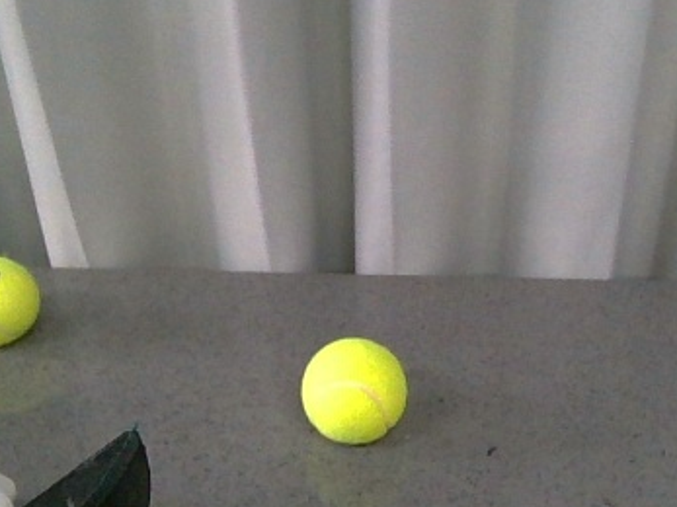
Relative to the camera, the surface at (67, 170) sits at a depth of 0.68 m.
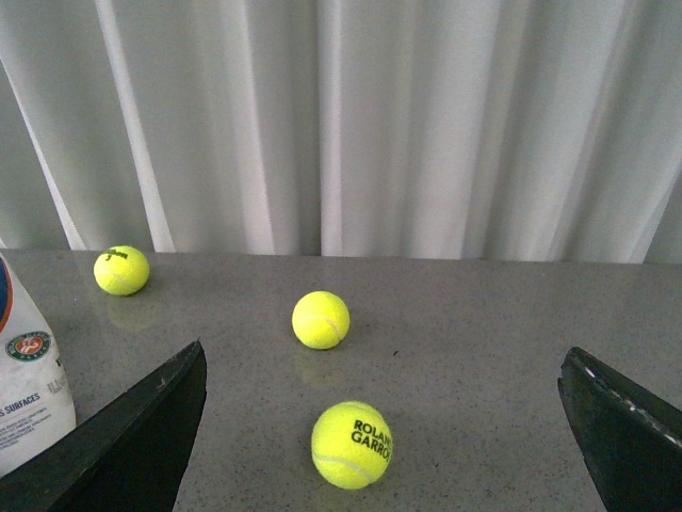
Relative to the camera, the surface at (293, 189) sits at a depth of 0.67 m.
